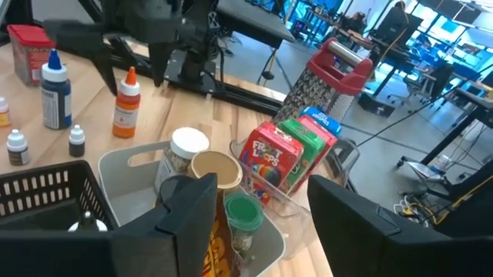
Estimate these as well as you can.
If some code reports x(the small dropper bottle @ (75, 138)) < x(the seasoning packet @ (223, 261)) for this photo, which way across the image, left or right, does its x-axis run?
right

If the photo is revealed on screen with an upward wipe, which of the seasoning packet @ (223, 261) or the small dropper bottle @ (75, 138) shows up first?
the seasoning packet

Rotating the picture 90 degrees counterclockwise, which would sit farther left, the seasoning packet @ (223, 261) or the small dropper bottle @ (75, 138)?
the small dropper bottle

